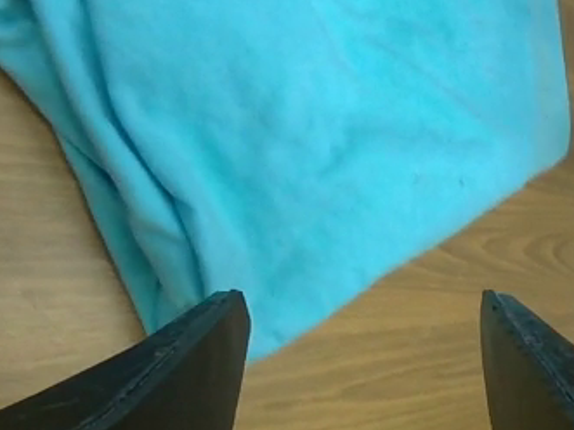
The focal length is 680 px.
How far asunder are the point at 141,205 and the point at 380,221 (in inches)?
3.74

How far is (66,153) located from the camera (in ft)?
0.69

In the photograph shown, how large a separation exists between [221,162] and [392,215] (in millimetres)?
80

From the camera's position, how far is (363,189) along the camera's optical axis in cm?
25.1

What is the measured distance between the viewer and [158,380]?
0.10 meters

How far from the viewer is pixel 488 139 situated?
294mm

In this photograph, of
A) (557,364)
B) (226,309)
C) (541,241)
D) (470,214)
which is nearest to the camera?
(557,364)

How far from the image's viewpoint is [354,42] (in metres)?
0.25

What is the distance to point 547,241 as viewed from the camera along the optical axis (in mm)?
406

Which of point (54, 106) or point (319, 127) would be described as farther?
point (319, 127)

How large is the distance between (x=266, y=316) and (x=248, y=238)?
1.14 inches

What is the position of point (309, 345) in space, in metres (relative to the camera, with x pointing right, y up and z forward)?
(0.010, -0.057, 0.294)

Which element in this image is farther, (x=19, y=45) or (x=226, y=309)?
(x=19, y=45)

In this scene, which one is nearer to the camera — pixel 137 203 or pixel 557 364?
pixel 557 364

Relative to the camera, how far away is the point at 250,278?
0.23 m

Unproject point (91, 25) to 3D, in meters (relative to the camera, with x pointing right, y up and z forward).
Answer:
(-0.050, 0.049, 0.184)

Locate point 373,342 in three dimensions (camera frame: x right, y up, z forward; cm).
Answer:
(4.1, -6.1, 32.0)

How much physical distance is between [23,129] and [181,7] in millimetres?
57

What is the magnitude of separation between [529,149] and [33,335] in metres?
0.23

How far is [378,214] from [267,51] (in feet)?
0.25

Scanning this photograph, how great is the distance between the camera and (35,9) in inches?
7.11

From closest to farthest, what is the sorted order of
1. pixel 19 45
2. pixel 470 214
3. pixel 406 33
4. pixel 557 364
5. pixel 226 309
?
pixel 557 364
pixel 226 309
pixel 19 45
pixel 406 33
pixel 470 214

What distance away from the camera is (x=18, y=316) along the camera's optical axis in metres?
0.21
